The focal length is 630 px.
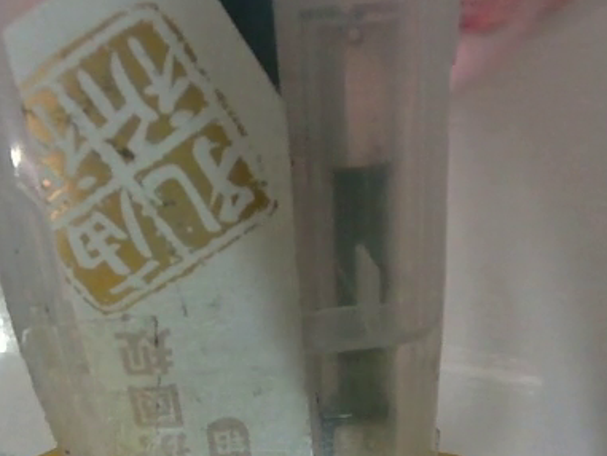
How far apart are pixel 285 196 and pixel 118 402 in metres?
0.032

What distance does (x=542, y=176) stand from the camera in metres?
0.204

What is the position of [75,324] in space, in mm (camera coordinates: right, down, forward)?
(-26, 11, 69)

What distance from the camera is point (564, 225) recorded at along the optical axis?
0.675ft

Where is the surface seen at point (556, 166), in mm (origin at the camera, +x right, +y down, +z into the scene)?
(79, -19, 203)

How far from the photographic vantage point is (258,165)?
6.4 cm

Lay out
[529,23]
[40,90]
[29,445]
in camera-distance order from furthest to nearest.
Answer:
[29,445], [529,23], [40,90]

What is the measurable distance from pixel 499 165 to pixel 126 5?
168mm

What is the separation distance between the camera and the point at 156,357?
2.73 inches

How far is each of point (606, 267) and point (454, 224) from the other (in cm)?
4.9

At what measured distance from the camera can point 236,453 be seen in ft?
0.237

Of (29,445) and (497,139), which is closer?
(497,139)

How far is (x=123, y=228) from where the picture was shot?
64mm

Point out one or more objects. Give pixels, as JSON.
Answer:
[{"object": "clear plastic sleeve", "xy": [184, 279]}]

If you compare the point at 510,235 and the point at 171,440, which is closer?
the point at 171,440

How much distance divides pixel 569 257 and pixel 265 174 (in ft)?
0.555

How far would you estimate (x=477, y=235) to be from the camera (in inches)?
8.34

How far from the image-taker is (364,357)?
0.073 m
